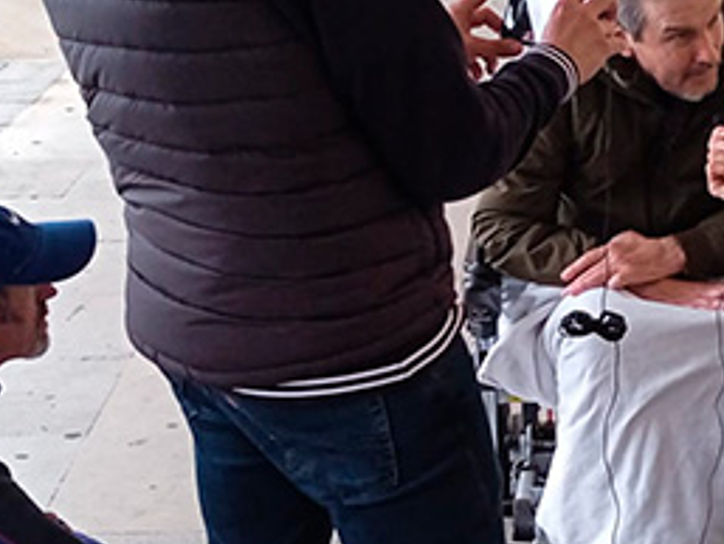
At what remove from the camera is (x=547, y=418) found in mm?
3164

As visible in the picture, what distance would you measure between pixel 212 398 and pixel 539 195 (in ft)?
3.59

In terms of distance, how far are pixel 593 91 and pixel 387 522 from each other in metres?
1.16

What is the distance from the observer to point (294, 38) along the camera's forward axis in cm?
171

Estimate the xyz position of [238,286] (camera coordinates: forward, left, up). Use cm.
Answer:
(185, 13, -1)

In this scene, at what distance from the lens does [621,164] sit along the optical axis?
2.90 meters

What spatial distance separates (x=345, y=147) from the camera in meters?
1.78

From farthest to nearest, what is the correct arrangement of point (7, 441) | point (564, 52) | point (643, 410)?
point (7, 441) → point (643, 410) → point (564, 52)

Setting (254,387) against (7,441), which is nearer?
(254,387)

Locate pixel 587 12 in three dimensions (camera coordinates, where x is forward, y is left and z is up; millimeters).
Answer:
(2051, -279, 322)

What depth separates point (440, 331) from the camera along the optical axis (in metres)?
1.94

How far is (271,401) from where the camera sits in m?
1.91

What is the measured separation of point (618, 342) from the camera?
8.74ft

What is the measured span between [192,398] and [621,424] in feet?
3.00

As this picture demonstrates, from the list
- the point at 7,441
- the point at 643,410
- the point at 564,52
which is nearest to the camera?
the point at 564,52

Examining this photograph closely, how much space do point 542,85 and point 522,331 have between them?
0.94 meters

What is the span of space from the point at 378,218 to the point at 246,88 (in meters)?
0.21

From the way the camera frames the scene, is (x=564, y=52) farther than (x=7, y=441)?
No

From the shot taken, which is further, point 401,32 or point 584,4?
point 584,4

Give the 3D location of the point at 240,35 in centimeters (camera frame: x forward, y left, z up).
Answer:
(171, 12, 24)

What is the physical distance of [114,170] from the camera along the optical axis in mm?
1979

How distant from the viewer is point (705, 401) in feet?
8.83

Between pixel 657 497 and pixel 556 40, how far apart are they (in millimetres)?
985
